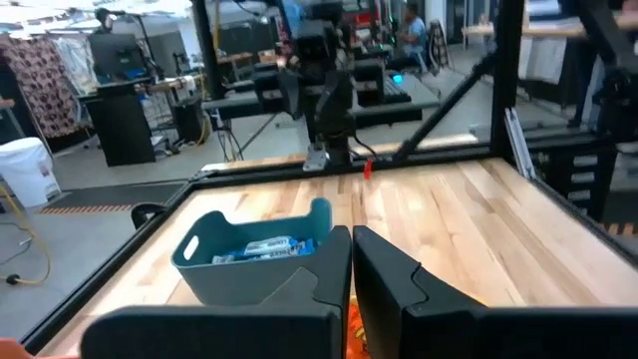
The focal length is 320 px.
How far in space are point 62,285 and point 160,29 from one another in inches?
160.73

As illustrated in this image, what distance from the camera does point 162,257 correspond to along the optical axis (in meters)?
0.543

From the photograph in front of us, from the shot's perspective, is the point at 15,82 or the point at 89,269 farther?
the point at 15,82

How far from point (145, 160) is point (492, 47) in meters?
4.167

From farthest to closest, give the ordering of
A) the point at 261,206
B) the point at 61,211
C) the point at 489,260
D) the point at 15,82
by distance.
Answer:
the point at 15,82, the point at 61,211, the point at 261,206, the point at 489,260

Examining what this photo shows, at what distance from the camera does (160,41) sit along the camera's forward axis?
4748mm

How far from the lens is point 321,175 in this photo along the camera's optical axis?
2.480ft

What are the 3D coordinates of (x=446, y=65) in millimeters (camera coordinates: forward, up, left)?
(4839, 1763, -1872)

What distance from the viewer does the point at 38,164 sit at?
3.237m

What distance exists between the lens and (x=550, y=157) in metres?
0.689

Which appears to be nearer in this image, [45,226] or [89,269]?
[89,269]

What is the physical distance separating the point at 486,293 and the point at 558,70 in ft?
13.040

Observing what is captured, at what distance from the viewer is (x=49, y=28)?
4.524 m

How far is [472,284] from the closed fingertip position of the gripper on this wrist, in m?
0.347

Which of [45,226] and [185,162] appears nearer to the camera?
[45,226]

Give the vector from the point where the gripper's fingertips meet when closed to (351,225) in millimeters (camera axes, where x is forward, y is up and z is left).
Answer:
(441, -55, -40)

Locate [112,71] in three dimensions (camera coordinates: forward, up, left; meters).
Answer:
(3.845, 1.336, 2.522)

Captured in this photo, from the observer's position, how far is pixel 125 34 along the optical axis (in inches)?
154.00

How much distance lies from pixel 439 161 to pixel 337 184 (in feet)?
0.775

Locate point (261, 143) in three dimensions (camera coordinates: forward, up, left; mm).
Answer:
(3918, 476, 728)

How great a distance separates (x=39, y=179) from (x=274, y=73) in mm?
3987

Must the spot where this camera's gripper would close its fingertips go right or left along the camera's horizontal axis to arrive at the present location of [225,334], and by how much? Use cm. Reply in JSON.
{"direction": "left", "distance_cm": 2.1}

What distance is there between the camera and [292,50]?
1.509ft

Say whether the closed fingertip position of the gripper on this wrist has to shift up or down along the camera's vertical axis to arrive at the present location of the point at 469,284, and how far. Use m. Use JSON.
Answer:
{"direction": "down", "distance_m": 0.106}

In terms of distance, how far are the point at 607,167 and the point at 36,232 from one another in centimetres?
363.3

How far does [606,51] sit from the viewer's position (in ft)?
2.200

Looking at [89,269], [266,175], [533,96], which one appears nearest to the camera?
[266,175]
